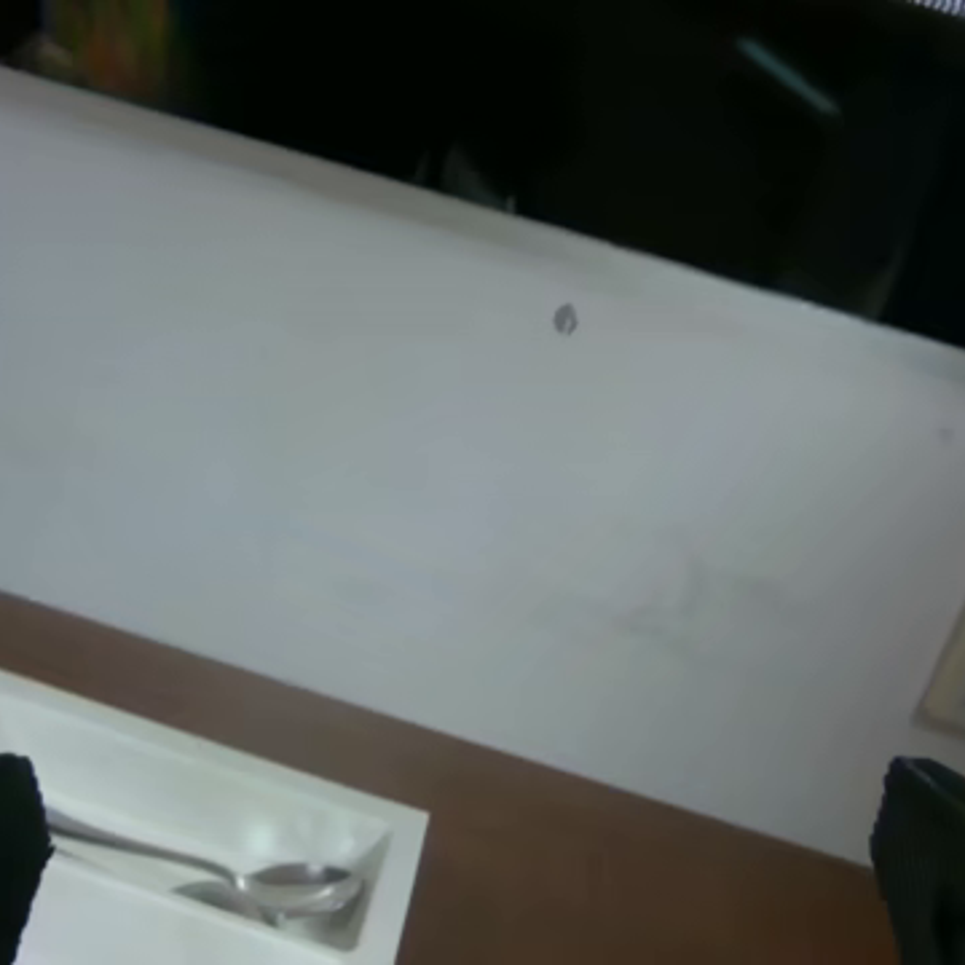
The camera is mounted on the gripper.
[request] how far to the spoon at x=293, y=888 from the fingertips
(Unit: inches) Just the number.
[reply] 16.2
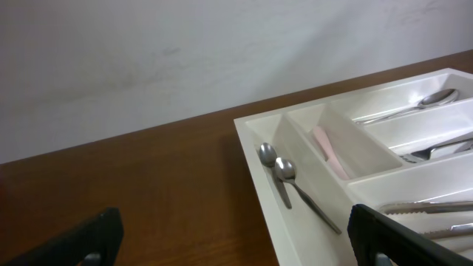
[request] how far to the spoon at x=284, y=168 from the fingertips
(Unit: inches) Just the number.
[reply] 10.5
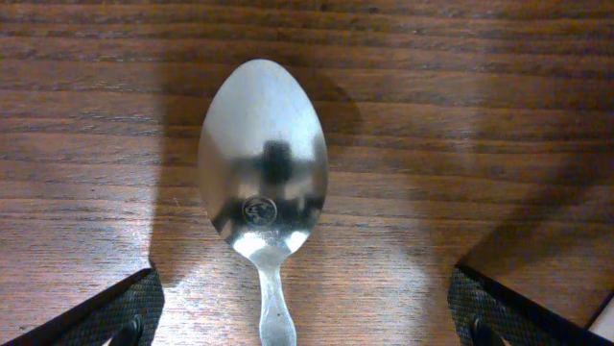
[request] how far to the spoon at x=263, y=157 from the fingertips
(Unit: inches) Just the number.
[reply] 1.9
